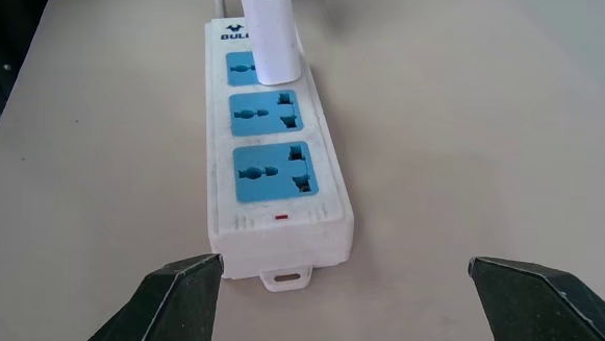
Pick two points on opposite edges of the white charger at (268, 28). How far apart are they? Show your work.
True size ~ 2.3 cm
Edges: (248, 32), (294, 25)
Size in pixels = sqrt((294 - 248)**2 + (32 - 25)**2) = 47 px
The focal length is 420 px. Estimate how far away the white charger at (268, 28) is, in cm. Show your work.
Depth = focal length * true size / size in pixels = 420 * 2.3 / 47 = 20.6 cm
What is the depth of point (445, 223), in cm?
21.4
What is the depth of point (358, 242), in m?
0.204
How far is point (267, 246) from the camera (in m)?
0.167
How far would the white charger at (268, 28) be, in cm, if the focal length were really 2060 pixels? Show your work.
Depth = focal length * true size / size in pixels = 2060 * 2.3 / 47 = 100.8 cm
